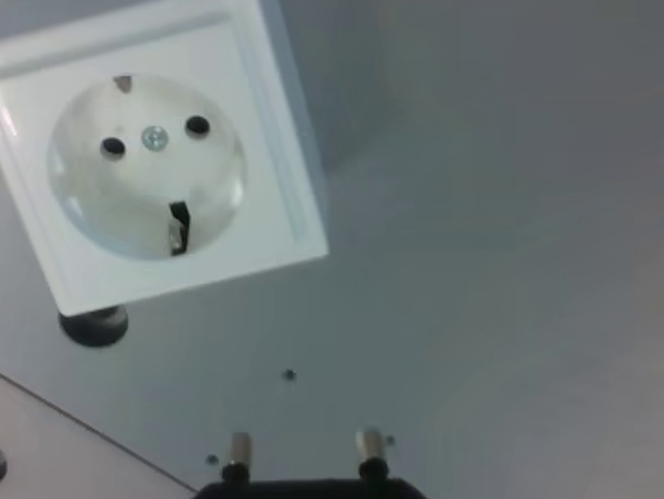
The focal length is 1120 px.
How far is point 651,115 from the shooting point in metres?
0.279

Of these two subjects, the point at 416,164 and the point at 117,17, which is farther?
the point at 416,164

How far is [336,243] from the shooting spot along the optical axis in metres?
0.290

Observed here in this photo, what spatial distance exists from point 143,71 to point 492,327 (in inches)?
5.03

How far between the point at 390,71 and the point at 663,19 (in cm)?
6.3

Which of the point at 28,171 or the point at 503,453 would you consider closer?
the point at 28,171

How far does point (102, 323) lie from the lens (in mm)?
298

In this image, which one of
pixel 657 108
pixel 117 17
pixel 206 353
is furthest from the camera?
pixel 206 353

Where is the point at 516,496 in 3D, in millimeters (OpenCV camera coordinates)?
(53, 71, 328)

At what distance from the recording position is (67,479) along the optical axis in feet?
1.044

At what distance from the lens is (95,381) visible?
0.305 m

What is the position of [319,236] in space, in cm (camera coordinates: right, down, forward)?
(-0.3, -0.3, 23.7)

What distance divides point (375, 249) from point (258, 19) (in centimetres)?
8.9

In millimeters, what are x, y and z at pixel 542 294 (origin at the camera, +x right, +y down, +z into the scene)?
(54, 11, 299)

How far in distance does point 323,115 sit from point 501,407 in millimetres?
98

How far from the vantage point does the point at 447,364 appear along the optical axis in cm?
30.7

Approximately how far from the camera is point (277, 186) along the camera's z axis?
0.230m

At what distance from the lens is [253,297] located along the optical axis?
11.65 inches

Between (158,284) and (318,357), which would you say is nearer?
(158,284)

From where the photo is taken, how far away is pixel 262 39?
0.219 metres

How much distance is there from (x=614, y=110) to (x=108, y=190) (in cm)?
12.2

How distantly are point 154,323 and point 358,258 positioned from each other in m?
0.056

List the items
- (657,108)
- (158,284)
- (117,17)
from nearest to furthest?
(117,17)
(158,284)
(657,108)
